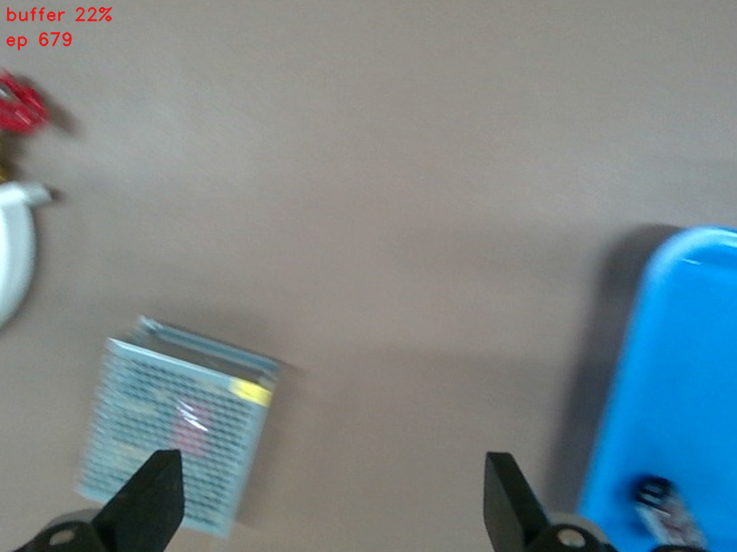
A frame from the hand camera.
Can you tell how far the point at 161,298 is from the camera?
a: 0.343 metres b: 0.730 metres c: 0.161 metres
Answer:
a
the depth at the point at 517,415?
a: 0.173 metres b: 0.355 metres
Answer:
b
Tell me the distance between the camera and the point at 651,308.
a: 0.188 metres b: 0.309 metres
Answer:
b
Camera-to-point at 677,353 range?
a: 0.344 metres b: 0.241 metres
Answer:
a
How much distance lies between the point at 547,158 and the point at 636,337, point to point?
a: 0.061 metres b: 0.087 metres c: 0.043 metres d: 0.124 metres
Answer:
d
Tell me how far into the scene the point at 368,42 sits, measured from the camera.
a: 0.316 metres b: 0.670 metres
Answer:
a
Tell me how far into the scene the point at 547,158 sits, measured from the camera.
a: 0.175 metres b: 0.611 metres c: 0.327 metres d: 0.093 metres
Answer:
c
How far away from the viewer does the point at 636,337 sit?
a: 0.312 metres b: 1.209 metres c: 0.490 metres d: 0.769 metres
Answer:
a
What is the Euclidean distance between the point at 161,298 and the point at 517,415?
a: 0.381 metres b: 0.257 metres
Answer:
b
